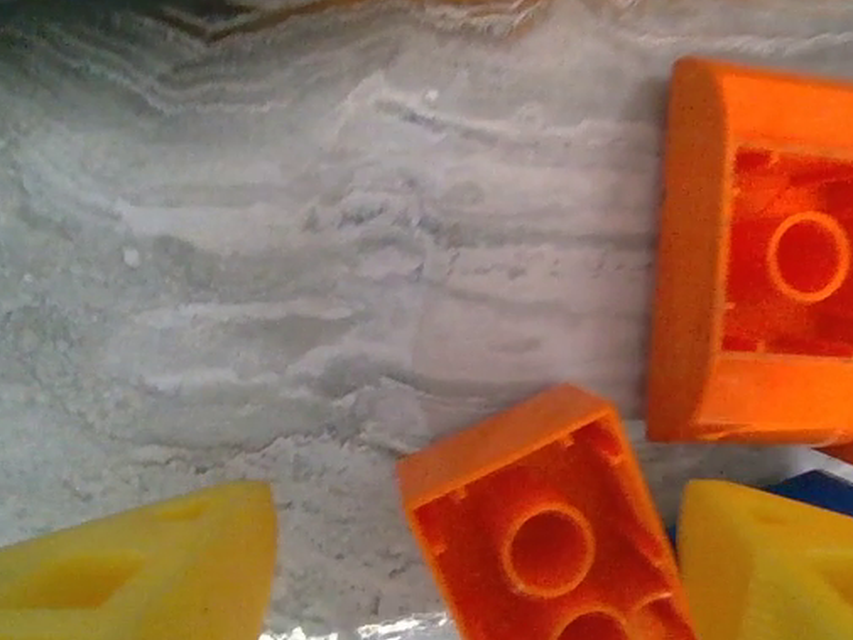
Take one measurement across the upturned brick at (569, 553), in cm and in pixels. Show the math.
Actual size ≈ 3.1 cm
Edges: (447, 602), (657, 519)
Size in the image = √((657 − 447)² + (602 − 519)²) = 226 px
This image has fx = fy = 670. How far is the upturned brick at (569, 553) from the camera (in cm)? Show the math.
Depth = focal length × actual size ÷ size in the image = 670 × 3.1 ÷ 226 = 9.2 cm
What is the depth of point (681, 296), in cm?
10.3
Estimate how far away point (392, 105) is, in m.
0.11
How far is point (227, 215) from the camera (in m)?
0.10
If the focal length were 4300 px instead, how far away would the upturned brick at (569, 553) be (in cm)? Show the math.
Depth = focal length × actual size ÷ size in the image = 4300 × 3.1 ÷ 226 = 59.0 cm
